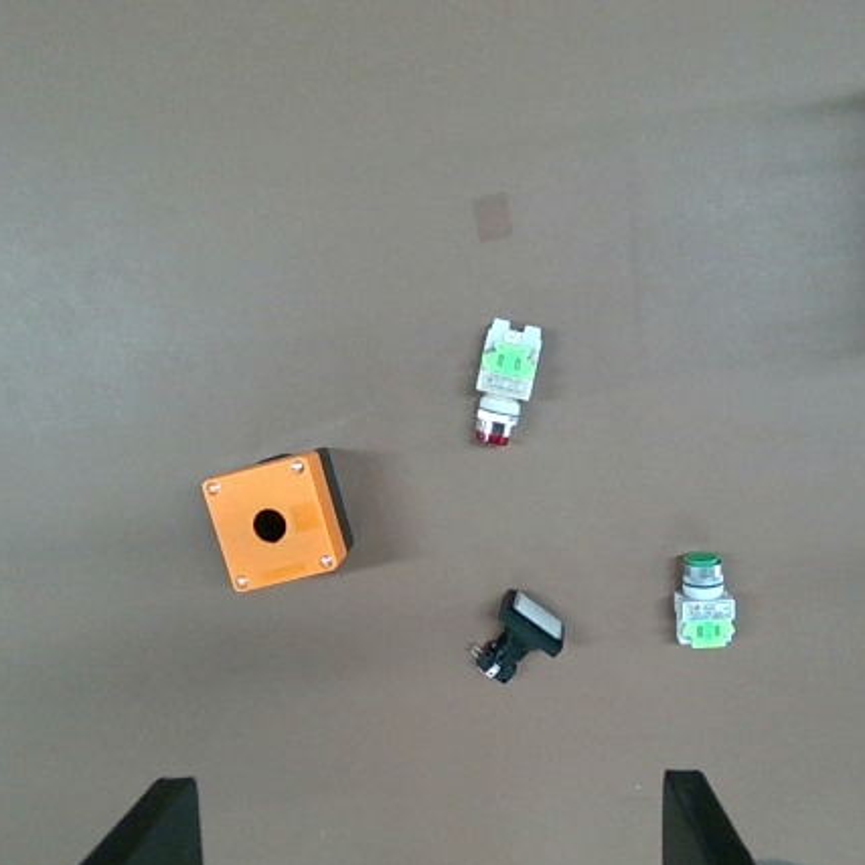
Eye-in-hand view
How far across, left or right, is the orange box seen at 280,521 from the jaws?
Left: 0.126 meters.
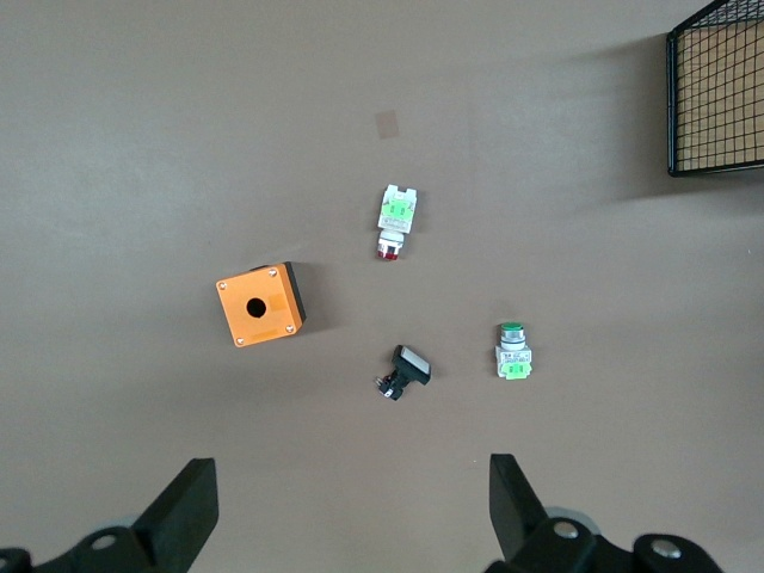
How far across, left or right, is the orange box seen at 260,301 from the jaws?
Left: 0.130 meters.
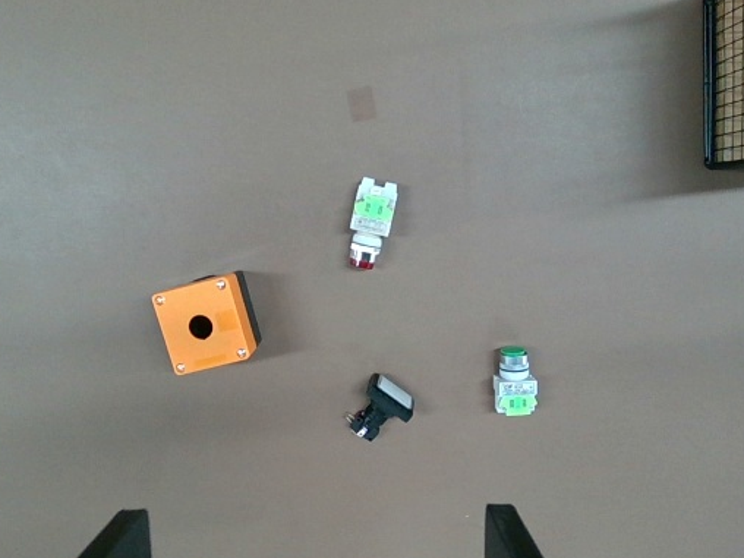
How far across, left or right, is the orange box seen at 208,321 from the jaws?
Left: 0.126 meters.
